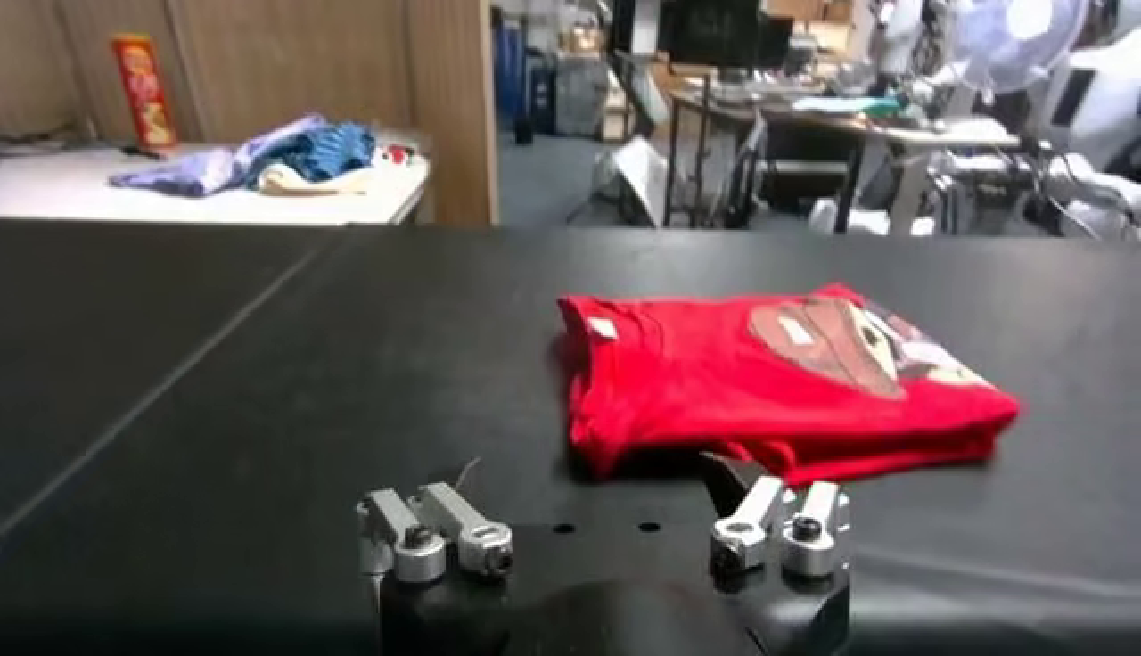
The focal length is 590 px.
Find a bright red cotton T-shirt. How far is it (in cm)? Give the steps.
Location: (803, 384)
Endpoints: (571, 395), (981, 378)
Size in pixels = sqrt((981 - 571)**2 + (395 - 378)**2) = 410 px
True size ~ 27.4 cm
Distance from the camera = focal length * true size / size in pixels = 590 * 27.4 / 410 = 39.4 cm
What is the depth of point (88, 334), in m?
0.465
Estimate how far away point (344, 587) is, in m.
0.263
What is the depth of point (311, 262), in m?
0.628
